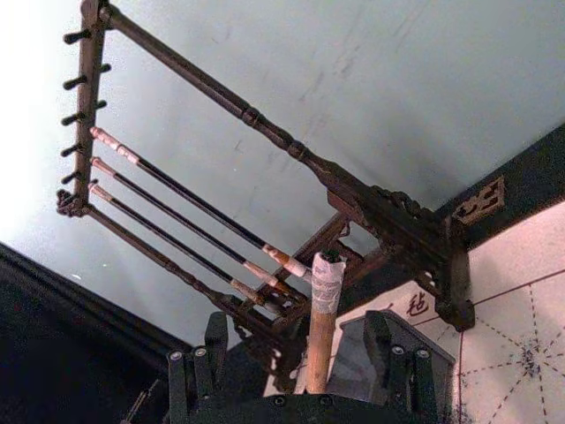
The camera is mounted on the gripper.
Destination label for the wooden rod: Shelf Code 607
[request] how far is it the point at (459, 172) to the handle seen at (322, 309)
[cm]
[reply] around 24.5 cm
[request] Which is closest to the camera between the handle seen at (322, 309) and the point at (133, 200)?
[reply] the handle seen at (322, 309)
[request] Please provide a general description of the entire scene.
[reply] A dark, ornately carved wooden rack holding slender rods appears at a tilt against a pale wall. In the foreground, black gripper jaws surround a wooden rod with a pale wrapped end. To the right lies a light surface marked with red lines, dashed lines and a dark character.
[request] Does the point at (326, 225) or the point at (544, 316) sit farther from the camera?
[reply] the point at (326, 225)
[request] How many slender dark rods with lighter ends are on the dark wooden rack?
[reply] There are three such rods on the rack.
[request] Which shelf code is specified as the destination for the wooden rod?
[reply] Shelf Code 607.
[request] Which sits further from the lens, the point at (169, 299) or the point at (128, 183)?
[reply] the point at (169, 299)
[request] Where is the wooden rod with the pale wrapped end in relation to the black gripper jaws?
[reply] Between the jaws.
